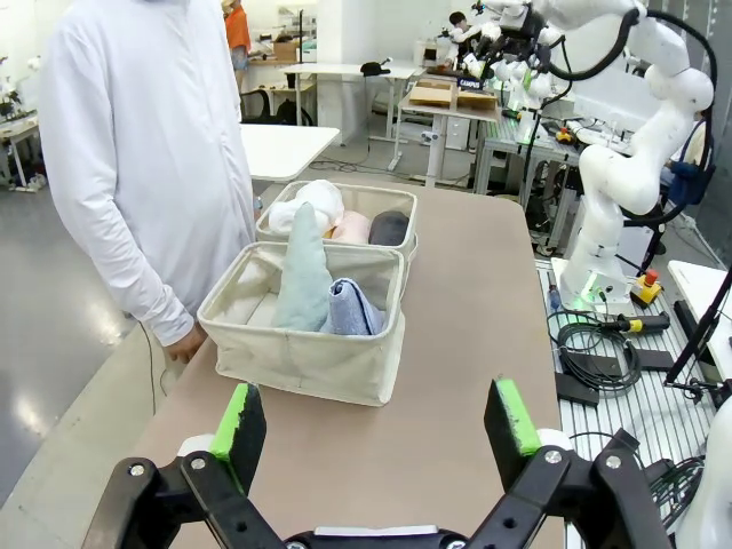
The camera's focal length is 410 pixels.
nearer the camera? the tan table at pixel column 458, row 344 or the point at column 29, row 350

The tan table at pixel column 458, row 344.

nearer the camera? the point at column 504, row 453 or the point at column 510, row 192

The point at column 504, row 453.

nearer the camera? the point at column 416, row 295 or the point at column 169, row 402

The point at column 169, row 402.

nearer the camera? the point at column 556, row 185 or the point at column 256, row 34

The point at column 556, row 185.

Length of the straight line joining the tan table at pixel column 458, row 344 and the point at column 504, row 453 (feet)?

1.9 feet.

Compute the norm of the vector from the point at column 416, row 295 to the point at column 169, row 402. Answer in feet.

1.6 feet.

